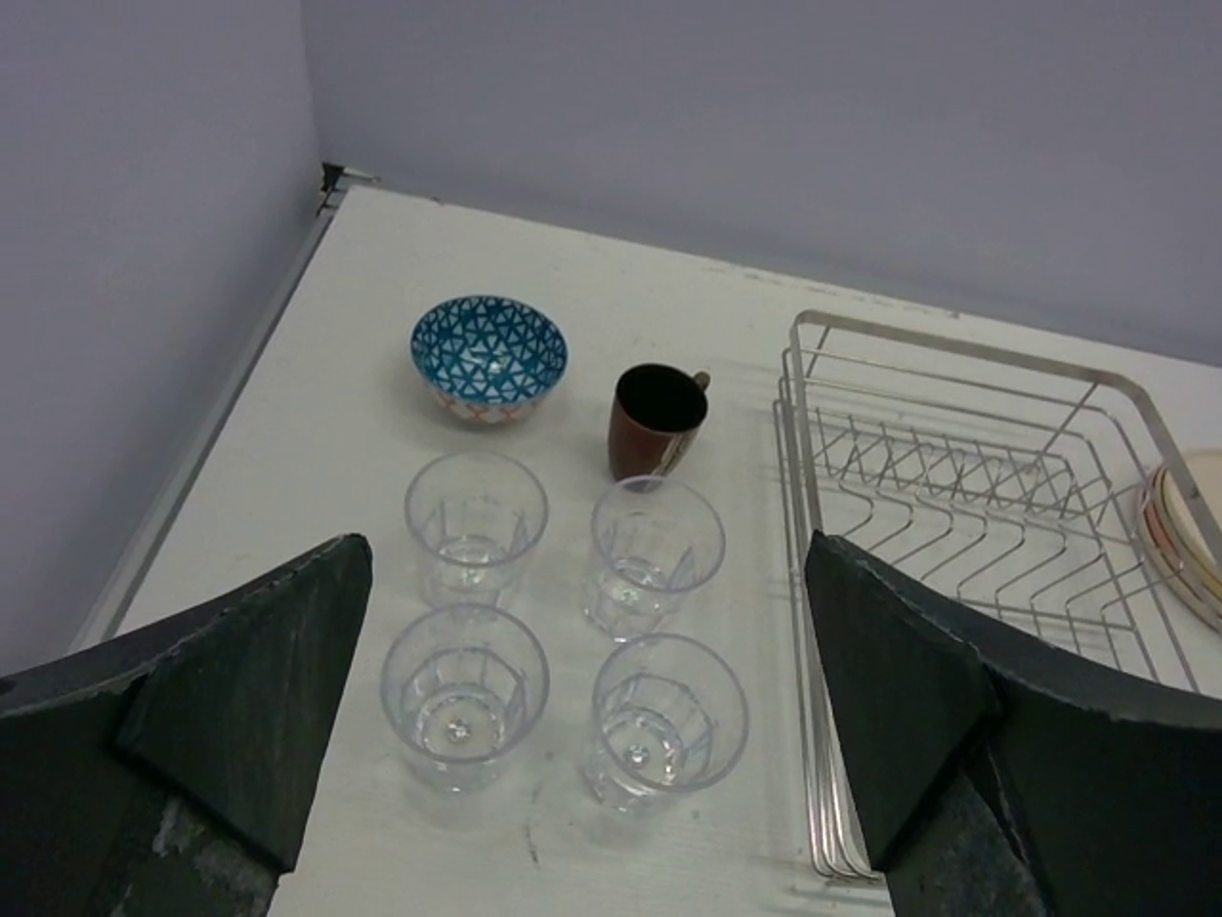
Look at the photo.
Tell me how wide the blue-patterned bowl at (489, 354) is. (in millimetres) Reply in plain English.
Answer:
A grasp on the blue-patterned bowl at (489, 354) requires a jaw opening of about 115 millimeters.
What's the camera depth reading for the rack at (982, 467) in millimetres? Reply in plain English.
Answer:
The depth of the rack at (982, 467) is 670 millimeters.
